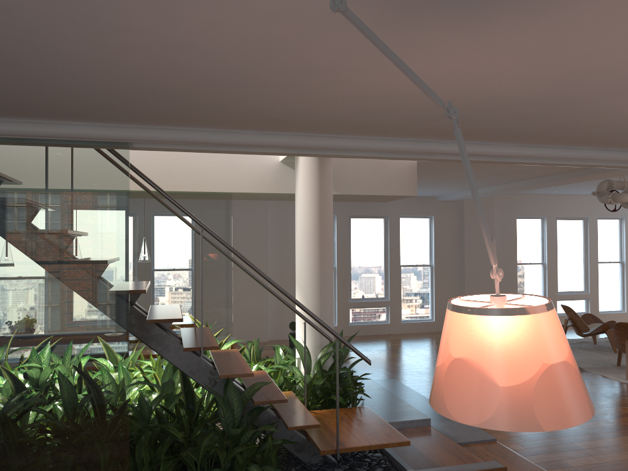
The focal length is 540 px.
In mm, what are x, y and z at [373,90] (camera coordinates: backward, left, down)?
(-2081, -229, -555)

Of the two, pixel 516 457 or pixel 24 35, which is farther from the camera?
pixel 516 457

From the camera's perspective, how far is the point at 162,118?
2.52m

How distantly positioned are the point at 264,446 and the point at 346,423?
0.74m

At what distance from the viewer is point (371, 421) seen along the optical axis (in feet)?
12.4

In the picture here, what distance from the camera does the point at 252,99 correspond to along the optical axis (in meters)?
2.19

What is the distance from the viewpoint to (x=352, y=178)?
18.1ft

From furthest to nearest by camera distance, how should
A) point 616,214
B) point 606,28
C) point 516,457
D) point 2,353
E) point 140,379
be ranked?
point 616,214, point 516,457, point 140,379, point 2,353, point 606,28

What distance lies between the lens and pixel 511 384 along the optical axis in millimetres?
1099

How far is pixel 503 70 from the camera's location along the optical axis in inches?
73.0

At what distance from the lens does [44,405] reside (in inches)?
103

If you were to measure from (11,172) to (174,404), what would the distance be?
1.82 m

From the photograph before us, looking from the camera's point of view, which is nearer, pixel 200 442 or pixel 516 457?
pixel 200 442

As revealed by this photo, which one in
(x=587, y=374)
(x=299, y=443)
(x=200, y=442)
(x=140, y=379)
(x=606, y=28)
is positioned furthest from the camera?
(x=587, y=374)

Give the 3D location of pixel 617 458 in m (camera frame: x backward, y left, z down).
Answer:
(-4.44, -2.48, 1.82)

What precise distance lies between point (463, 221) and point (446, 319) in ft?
33.5

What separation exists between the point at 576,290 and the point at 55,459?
1164cm

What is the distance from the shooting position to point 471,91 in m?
2.10

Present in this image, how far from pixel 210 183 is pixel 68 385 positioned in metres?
2.79

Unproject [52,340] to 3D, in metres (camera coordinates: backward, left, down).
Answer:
(-2.64, 1.27, 0.51)

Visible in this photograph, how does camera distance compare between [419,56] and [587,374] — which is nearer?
[419,56]

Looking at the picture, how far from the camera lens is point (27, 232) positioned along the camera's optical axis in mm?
2623

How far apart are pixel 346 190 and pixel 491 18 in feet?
13.4
